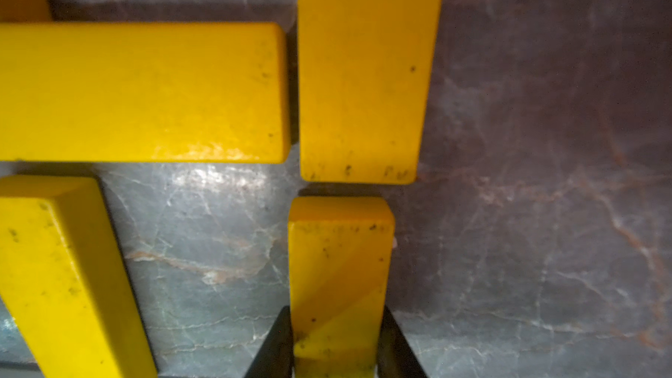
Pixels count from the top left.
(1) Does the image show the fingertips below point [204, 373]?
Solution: no
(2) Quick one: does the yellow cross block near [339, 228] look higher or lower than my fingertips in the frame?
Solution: higher
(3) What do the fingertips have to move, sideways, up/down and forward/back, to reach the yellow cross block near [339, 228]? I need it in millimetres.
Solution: right: 2, up: 44 and back: 4
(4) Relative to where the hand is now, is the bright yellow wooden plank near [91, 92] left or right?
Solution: left
